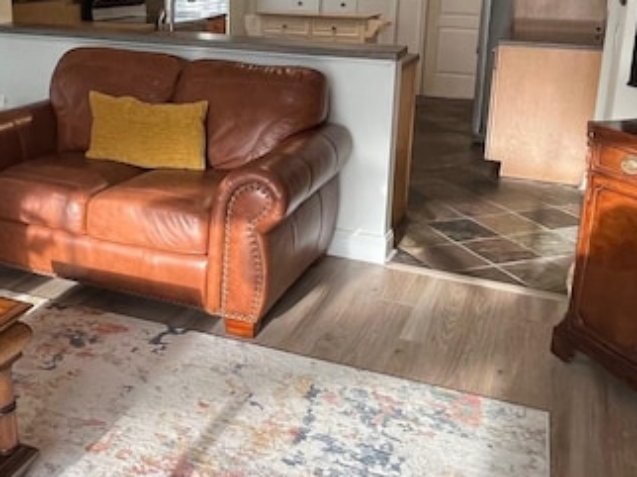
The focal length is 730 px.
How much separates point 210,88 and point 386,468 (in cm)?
182

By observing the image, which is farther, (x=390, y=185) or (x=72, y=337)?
(x=390, y=185)

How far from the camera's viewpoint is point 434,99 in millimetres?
7175

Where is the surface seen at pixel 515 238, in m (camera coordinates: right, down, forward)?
(0.98, -0.01, 3.87)

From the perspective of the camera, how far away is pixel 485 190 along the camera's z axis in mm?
4582

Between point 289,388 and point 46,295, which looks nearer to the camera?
point 289,388

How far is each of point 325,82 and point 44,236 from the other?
4.47 feet

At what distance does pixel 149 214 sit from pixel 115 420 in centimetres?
78

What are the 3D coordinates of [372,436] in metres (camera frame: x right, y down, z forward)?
(0.15, 0.58, 2.31)

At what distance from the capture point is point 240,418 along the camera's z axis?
2340mm

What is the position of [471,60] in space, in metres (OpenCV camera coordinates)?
(1.46, -1.72, 7.08)

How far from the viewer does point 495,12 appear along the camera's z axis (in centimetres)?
524

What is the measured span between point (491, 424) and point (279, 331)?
2.77 ft

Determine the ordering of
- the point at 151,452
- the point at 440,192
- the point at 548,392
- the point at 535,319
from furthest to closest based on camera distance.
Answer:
the point at 440,192 > the point at 535,319 > the point at 548,392 > the point at 151,452

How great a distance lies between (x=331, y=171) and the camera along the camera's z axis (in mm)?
3069

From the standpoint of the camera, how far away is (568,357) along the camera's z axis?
278 centimetres

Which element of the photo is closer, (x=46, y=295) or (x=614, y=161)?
(x=614, y=161)

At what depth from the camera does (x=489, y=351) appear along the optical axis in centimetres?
282

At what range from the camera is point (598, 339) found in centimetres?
260

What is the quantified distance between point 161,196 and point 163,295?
390mm

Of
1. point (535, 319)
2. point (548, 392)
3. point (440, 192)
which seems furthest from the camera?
point (440, 192)

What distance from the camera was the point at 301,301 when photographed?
3.12m

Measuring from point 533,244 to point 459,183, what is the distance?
998mm
